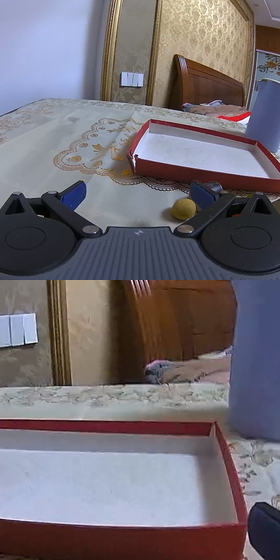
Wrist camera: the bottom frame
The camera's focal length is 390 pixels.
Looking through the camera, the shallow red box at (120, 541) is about 22.3 centimetres away.
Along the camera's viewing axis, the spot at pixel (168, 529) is 21.8 centimetres out.
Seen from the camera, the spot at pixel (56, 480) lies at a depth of 35.0 centimetres.
